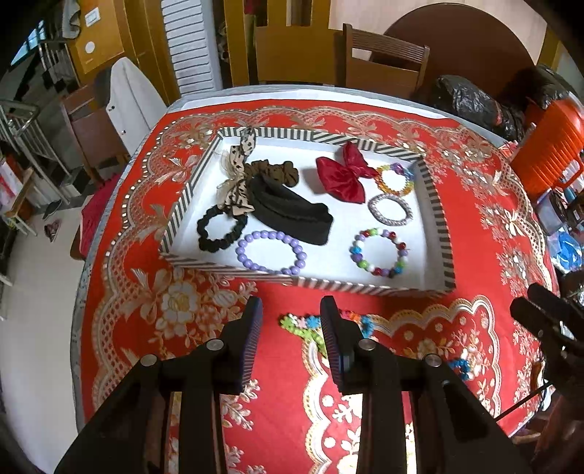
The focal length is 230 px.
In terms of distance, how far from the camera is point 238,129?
315mm

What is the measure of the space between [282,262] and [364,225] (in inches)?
4.47

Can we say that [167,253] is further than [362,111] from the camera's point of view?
No

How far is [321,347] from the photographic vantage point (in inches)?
8.04

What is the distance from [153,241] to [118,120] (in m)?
0.758

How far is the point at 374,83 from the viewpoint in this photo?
70.3cm

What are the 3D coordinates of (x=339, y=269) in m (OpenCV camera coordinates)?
(0.052, 0.028, 0.245)

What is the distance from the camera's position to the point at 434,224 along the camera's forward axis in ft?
0.851

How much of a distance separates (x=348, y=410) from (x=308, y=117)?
0.472 meters

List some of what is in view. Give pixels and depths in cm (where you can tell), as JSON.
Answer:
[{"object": "striped tray", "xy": [435, 204], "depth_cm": 26.1}, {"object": "red bow", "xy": [343, 174], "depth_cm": 28.2}, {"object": "purple bead bracelet", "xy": [269, 252]}, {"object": "black scrunchie", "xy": [218, 229], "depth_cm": 26.5}, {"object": "red tablecloth", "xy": [475, 218], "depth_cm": 29.4}, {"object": "brown scrunchie", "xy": [273, 171]}]

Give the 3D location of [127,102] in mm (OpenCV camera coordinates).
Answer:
(-607, -526, 528)

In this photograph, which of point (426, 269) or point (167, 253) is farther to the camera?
point (426, 269)

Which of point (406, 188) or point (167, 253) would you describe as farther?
point (406, 188)

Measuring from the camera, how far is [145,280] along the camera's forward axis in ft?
0.762

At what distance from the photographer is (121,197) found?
292 millimetres

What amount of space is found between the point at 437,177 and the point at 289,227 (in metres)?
0.299

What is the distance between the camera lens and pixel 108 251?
9.71 inches

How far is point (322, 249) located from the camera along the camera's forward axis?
10.06 inches
